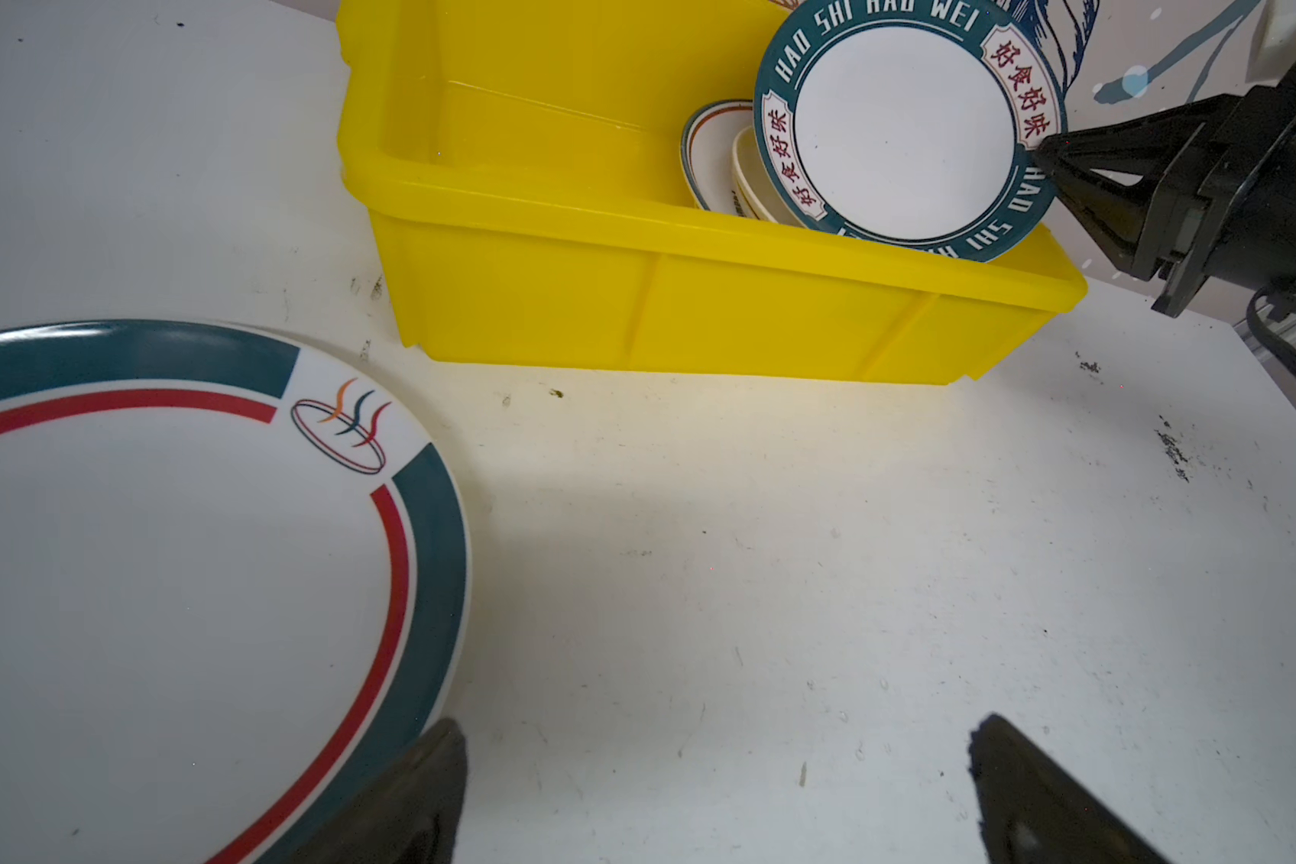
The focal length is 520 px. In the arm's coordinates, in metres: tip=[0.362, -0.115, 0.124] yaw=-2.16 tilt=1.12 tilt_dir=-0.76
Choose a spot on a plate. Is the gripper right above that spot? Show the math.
Plate: at (228, 548)
Spot straight below the gripper: (603, 792)
Error right in the image ~ -0.134 m
Error up in the image ~ 0.062 m
Image right, in the arm's axes = (cos(yaw), sin(yaw)) = (cos(-2.16), sin(-2.16)) = (-0.556, -0.831)
Image up, in the arm's axes = (-sin(yaw), cos(yaw)) = (0.831, -0.556)
Move = error right * image right + error up * image up = -0.134 * (-0.556, -0.831) + 0.062 * (0.831, -0.556) = (0.126, 0.077) m
Target = tip + move = (0.362, -0.115) + (0.126, 0.077) = (0.488, -0.038) m
Length of the move = sqrt(0.126**2 + 0.077**2) = 0.148 m
Lined up (within 0.02 m)? 0.148 >= 0.02, so no
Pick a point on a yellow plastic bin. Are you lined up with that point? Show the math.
Yellow plastic bin: at (518, 109)
Spot straight below the gripper: (603, 792)
Error right in the image ~ -0.105 m
Error up in the image ~ 0.364 m
Image right, in the arm's axes = (cos(yaw), sin(yaw)) = (cos(-2.16), sin(-2.16)) = (-0.556, -0.831)
Image up, in the arm's axes = (-sin(yaw), cos(yaw)) = (0.831, -0.556)
Move = error right * image right + error up * image up = -0.105 * (-0.556, -0.831) + 0.364 * (0.831, -0.556) = (0.361, -0.115) m
Target = tip + move = (0.362, -0.115) + (0.361, -0.115) = (0.723, -0.230) m
Length of the move = sqrt(0.361**2 + (-0.115)**2) = 0.379 m
Lined up (within 0.02 m)? 0.379 >= 0.02, so no
